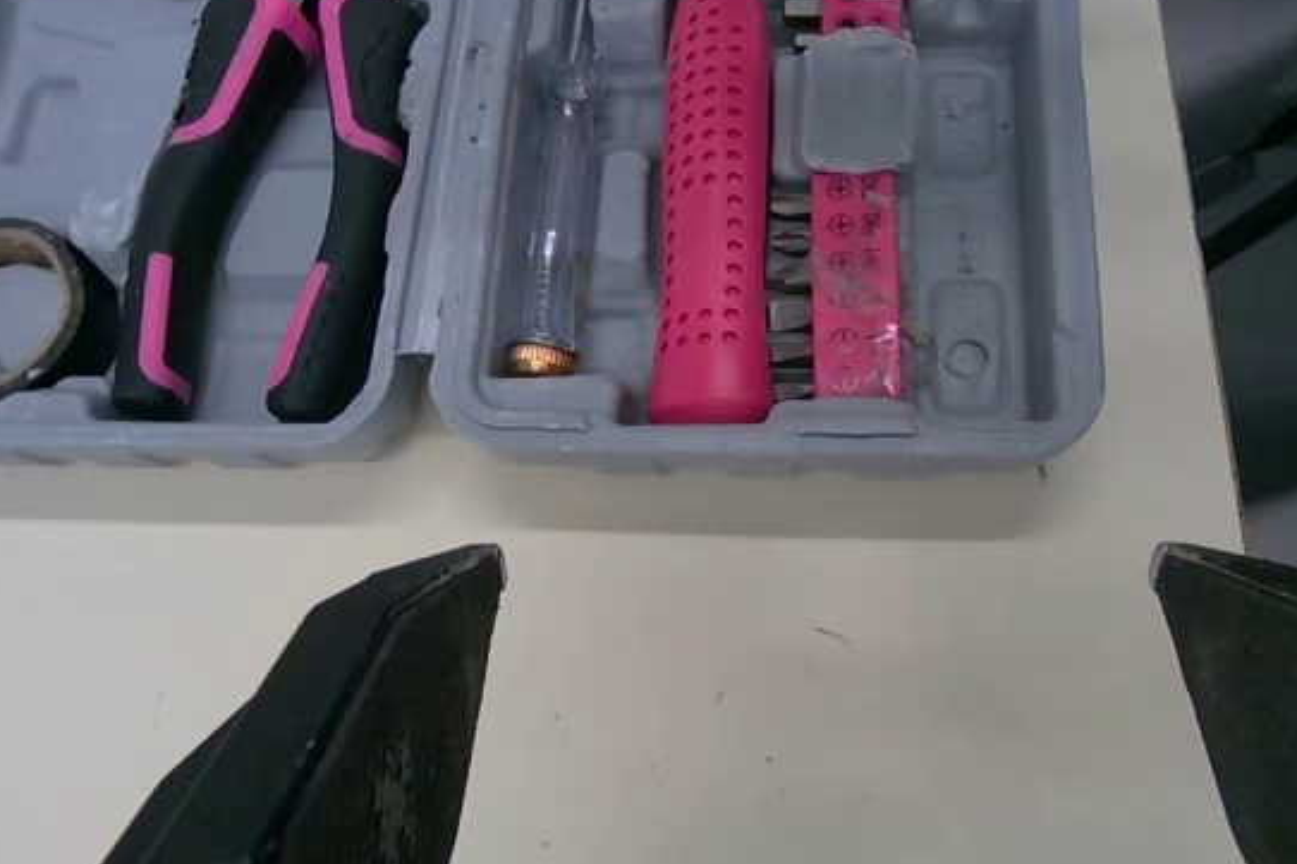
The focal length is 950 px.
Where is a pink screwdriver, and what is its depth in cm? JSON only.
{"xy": [711, 379], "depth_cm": 16.6}
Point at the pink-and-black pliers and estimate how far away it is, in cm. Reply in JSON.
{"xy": [324, 3], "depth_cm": 19.6}
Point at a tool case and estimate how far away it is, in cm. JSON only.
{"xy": [89, 20], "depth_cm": 21.6}
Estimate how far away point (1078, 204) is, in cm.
17.0
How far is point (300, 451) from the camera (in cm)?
16.9
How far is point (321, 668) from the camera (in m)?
0.068
